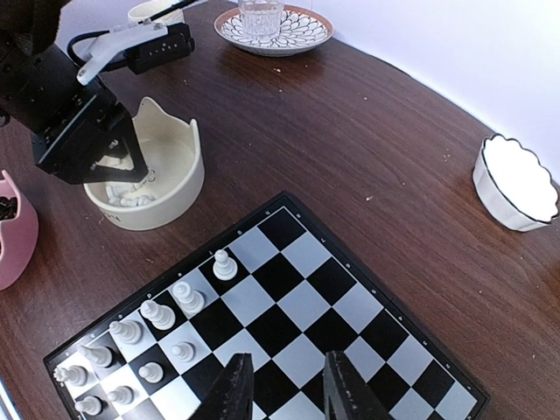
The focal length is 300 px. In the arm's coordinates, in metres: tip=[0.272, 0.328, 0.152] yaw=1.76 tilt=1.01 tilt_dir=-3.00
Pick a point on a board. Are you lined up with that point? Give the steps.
Board: pixel (300, 299)
Going straight down, the gripper lands at: (278, 376)
Offset right in the image ≈ 0.018 m
Offset up in the image ≈ 0.061 m
Image right, in the arm's axes = (cos(yaw), sin(yaw)) = (cos(1.76), sin(1.76)) = (-0.188, 0.982)
Image up, in the arm's axes = (-sin(yaw), cos(yaw)) = (-0.982, -0.188)
Move = offset right * image right + offset up * image up = 0.018 * (-0.188, 0.982) + 0.061 * (-0.982, -0.188) = (-0.063, 0.006) m
New position = tip + move = (0.272, 0.328) + (-0.063, 0.006) = (0.209, 0.334) m
Distance to move = sqrt((-0.063)^2 + 0.006^2) = 0.063 m
Lined up (within 0.02 m)? 0.063 >= 0.02, so no
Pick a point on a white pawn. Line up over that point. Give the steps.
White pawn: pixel (224, 266)
Going straight down, the gripper lands at: (278, 376)
Offset right in the image ≈ -0.042 m
Offset up in the image ≈ 0.080 m
Image right, in the arm's axes = (cos(yaw), sin(yaw)) = (cos(1.76), sin(1.76)) = (-0.188, 0.982)
Image up, in the arm's axes = (-sin(yaw), cos(yaw)) = (-0.982, -0.188)
Move = offset right * image right + offset up * image up = -0.042 * (-0.188, 0.982) + 0.080 * (-0.982, -0.188) = (-0.071, -0.056) m
New position = tip + move = (0.272, 0.328) + (-0.071, -0.056) = (0.201, 0.272) m
Distance to move = sqrt((-0.071)^2 + (-0.056)^2) = 0.090 m
Already lined up (within 0.02 m)? 0.090 >= 0.02, so no
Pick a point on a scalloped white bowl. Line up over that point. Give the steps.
Scalloped white bowl: pixel (516, 190)
Going straight down, the gripper lands at: (278, 376)
Offset right in the image ≈ 0.328 m
Offset up in the image ≈ 0.191 m
Image right, in the arm's axes = (cos(yaw), sin(yaw)) = (cos(1.76), sin(1.76)) = (-0.188, 0.982)
Image up, in the arm's axes = (-sin(yaw), cos(yaw)) = (-0.982, -0.188)
Move = offset right * image right + offset up * image up = 0.328 * (-0.188, 0.982) + 0.191 * (-0.982, -0.188) = (-0.249, 0.286) m
New position = tip + move = (0.272, 0.328) + (-0.249, 0.286) = (0.023, 0.614) m
Distance to move = sqrt((-0.249)^2 + 0.286^2) = 0.379 m
Already lined up (within 0.02 m)? 0.379 >= 0.02, so no
